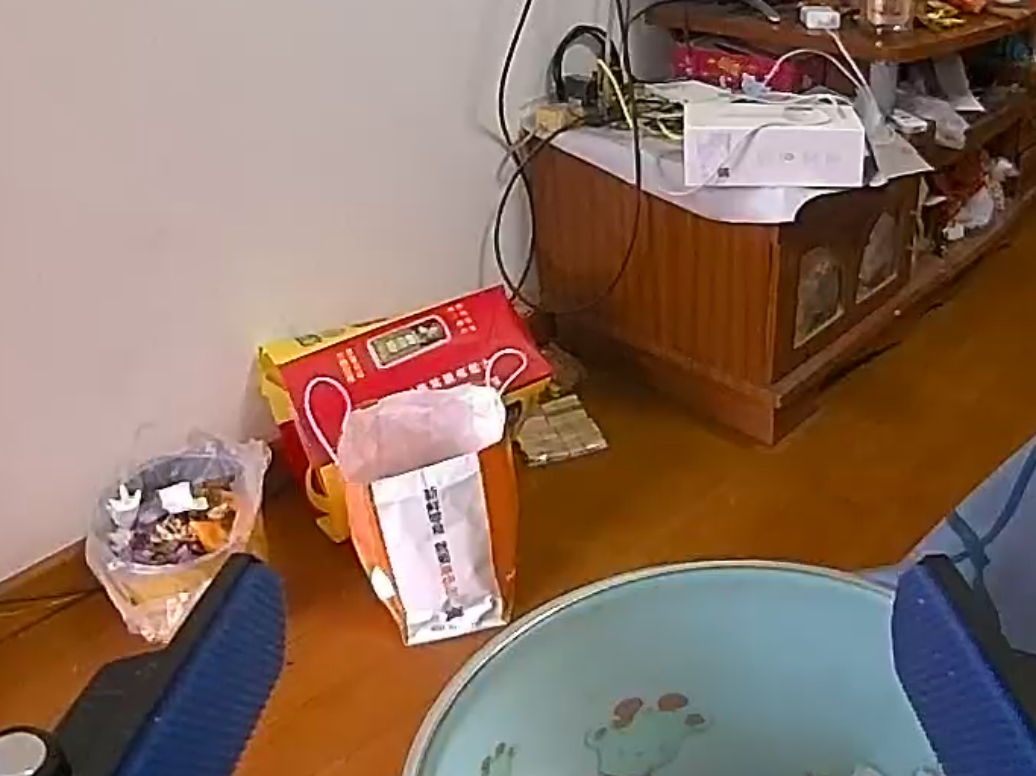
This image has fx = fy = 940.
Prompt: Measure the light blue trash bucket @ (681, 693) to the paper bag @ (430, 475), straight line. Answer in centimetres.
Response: 64.6 centimetres

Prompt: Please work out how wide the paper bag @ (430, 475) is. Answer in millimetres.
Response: 192 millimetres

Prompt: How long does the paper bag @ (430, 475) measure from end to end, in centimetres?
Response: 30.7 centimetres

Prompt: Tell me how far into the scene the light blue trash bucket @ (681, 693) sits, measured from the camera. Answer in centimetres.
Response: 38.4 centimetres

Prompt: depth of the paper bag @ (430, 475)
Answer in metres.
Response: 0.994 metres

